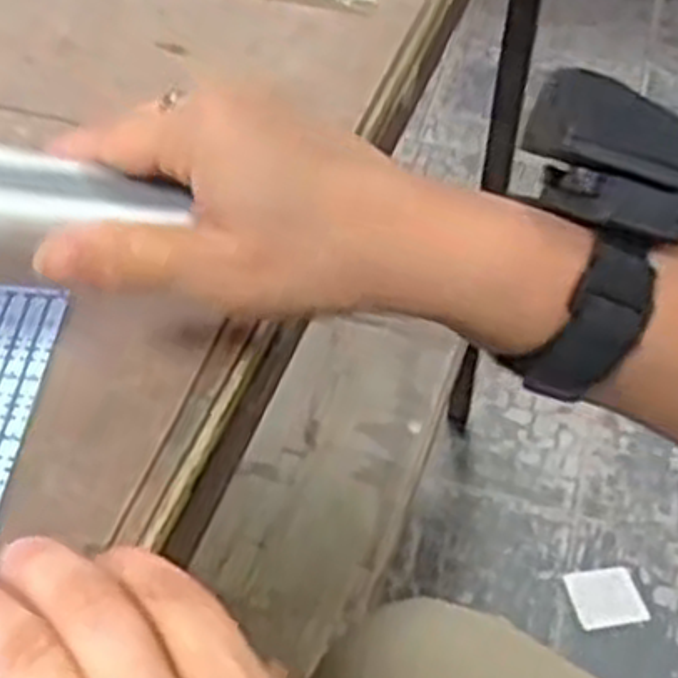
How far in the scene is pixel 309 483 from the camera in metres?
1.017

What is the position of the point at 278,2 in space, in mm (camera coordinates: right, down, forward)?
(-30, -165, 576)

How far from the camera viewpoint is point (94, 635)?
0.894ft

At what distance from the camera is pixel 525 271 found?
1.189 ft

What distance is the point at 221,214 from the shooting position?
346 millimetres

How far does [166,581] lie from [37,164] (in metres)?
0.146

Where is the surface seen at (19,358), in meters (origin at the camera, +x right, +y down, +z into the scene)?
(-0.110, 0.007, 0.400)

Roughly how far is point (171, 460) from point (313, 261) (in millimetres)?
78

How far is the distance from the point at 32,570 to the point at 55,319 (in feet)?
0.446

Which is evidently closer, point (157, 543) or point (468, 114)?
point (157, 543)

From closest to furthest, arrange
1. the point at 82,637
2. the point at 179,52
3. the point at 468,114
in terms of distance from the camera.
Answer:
the point at 82,637 < the point at 179,52 < the point at 468,114

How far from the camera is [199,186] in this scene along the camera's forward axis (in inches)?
13.86

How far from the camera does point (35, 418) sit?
0.382m

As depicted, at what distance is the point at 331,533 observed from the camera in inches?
38.81

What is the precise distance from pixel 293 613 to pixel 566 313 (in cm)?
61.2

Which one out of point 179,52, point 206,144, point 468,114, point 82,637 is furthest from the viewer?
point 468,114

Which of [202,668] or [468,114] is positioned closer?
[202,668]

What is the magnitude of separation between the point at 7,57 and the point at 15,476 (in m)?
0.248

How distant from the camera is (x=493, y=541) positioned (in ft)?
4.263

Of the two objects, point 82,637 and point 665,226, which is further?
point 665,226

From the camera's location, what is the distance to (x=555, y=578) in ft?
4.134

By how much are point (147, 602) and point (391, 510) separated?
2.387 feet

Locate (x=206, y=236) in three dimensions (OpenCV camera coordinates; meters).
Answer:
(-0.039, -0.030, 0.347)
